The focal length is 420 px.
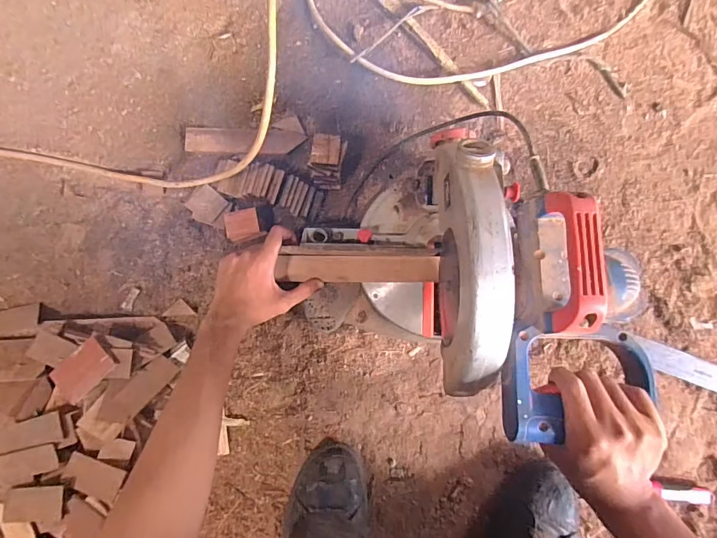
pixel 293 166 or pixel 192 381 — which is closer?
pixel 192 381

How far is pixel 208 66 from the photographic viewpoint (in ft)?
2.06

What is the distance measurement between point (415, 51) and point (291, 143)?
23.9 cm

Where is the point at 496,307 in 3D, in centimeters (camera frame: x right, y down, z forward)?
(11.9, 3.3, 36.8)

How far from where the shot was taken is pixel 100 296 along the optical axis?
58.5 cm

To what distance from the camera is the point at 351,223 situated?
613mm

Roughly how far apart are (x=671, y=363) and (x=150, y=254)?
763 mm

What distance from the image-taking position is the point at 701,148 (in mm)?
664

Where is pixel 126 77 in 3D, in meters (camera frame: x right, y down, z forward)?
(-0.333, -0.274, 0.603)

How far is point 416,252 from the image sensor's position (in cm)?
55.8

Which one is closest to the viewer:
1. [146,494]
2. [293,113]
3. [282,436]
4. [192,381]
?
[146,494]

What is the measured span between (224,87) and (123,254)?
0.29 meters

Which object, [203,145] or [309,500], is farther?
[203,145]

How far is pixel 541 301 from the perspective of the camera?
0.40 m

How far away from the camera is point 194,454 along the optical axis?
387 mm

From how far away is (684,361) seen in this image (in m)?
0.61

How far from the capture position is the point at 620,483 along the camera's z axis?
1.192 feet

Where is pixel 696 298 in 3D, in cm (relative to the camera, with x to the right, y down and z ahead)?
(50.3, 4.5, 63.3)

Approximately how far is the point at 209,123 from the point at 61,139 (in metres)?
0.20

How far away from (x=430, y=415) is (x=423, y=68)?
515 mm

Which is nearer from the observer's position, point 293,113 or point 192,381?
point 192,381

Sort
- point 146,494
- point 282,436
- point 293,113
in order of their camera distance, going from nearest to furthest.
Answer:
point 146,494, point 282,436, point 293,113
